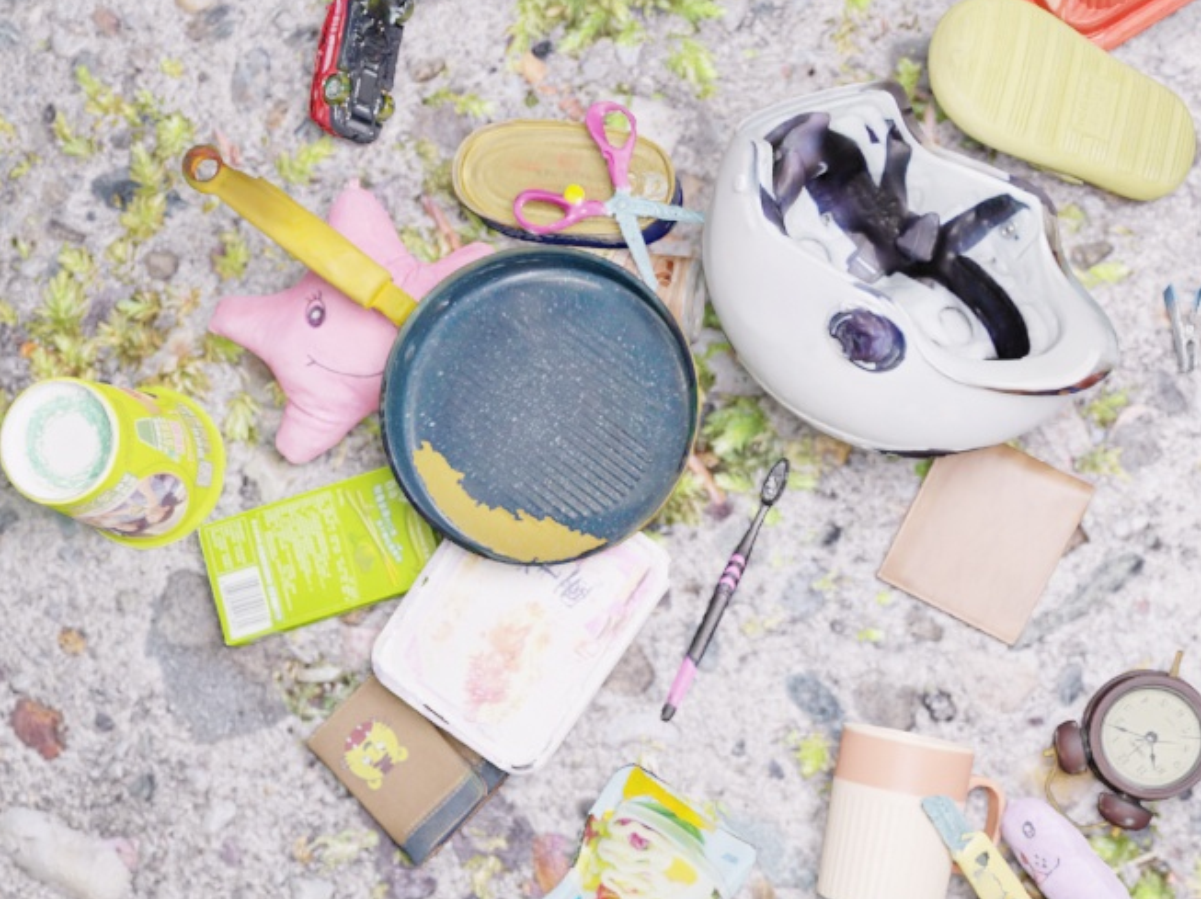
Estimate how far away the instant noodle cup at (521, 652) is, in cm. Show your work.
Edge pixels: (646, 534), (487, 761)
Physical span across the view ≈ 17.8 cm
Span in pixels = √((646 - 487)² + (761 - 534)²) = 277 px
Focal length ≈ 1690 px
Depth = focal length × physical span / span in pixels = 1690 × 17.8 / 277 = 108.6 cm
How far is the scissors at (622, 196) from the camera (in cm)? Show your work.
Edge pixels: (516, 195), (657, 290)
Physical span across the view ≈ 10.8 cm
Span in pixels = √((657 - 516)² + (290 - 195)²) = 170 px
Depth = focal length × physical span / span in pixels = 1690 × 10.8 / 170 = 107.4 cm
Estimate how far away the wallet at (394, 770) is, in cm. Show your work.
Edge pixels: (341, 703), (463, 825)
Physical span across the view ≈ 11.3 cm
Span in pixels = √((463 - 341)² + (825 - 703)²) = 173 px
Depth = focal length × physical span / span in pixels = 1690 × 11.3 / 173 = 110.4 cm
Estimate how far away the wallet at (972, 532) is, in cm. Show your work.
Edge pixels: (1025, 452), (944, 613)
Physical span across the view ≈ 11.5 cm
Span in pixels = √((1025 - 944)² + (613 - 452)²) = 180 px
Depth = focal length × physical span / span in pixels = 1690 × 11.5 / 180 = 108.0 cm
